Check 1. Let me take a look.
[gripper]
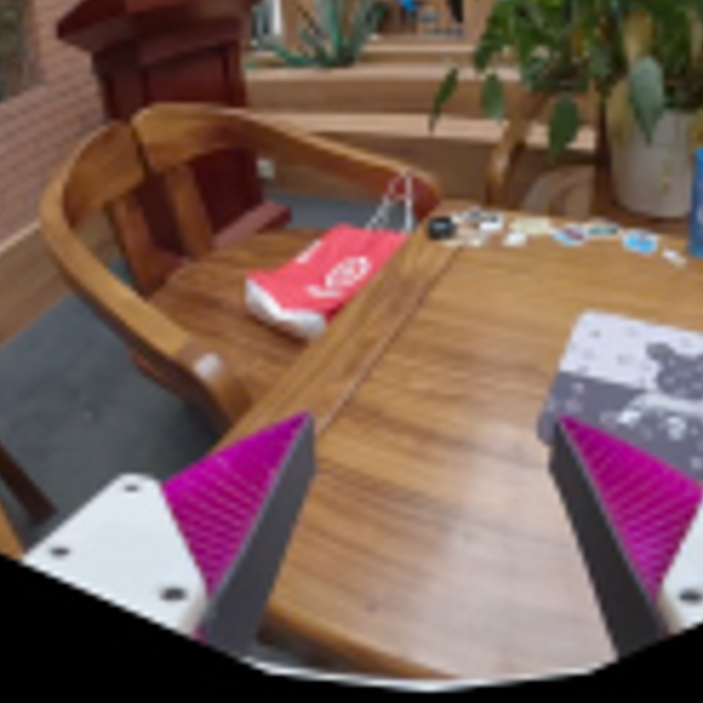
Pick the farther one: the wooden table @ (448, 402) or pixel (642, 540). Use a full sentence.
Between the wooden table @ (448, 402) and pixel (642, 540), the one lying at greater depth is the wooden table @ (448, 402).
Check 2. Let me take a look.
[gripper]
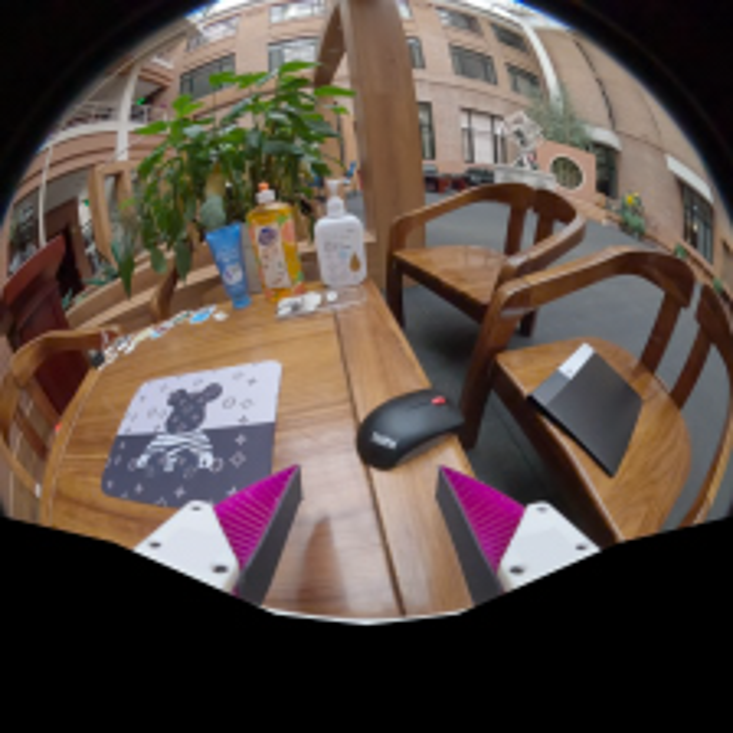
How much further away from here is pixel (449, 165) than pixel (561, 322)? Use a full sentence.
Taking pixel (561, 322) as the reference, pixel (449, 165) is farther away by 4.138 m.
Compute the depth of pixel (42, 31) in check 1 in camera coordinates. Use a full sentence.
Along the camera's viewing axis, pixel (42, 31) in check 1 is 1.338 m out.
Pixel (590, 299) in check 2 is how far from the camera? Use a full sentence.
Along the camera's viewing axis, pixel (590, 299) in check 2 is 1.562 m out.
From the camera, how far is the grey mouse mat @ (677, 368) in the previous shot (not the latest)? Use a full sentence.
From where the picture was taken, the grey mouse mat @ (677, 368) in the previous shot (not the latest) is about 0.443 m away.
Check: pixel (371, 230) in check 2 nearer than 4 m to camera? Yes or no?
Yes
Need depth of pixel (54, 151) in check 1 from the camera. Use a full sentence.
The range from the camera to pixel (54, 151) in check 1 is 1.634 m.
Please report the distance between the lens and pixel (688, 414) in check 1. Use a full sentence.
Pixel (688, 414) in check 1 has a depth from the camera of 0.397 m.
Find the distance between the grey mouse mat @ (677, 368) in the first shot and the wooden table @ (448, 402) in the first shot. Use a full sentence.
The distance of the grey mouse mat @ (677, 368) in the first shot from the wooden table @ (448, 402) in the first shot is about 0.244 m.
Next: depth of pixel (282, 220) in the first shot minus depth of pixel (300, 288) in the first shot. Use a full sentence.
How much farther pixel (282, 220) in the first shot is than pixel (300, 288) in the first shot from the camera: 1.114 m.
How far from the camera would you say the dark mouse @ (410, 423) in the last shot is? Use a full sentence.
Relative to the camera, the dark mouse @ (410, 423) in the last shot sits at a depth of 0.235 m.
